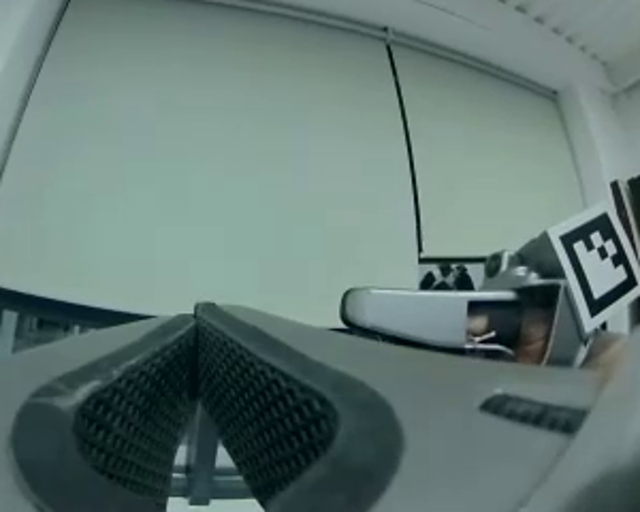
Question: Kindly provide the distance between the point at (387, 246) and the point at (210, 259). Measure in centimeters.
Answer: 67.1

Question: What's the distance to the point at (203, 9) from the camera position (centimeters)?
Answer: 105.5

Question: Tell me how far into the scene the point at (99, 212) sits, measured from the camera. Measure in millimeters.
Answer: 860

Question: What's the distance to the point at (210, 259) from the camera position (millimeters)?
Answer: 1018

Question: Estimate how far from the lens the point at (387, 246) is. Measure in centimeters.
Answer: 131.3

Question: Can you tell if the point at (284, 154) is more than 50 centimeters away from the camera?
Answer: Yes

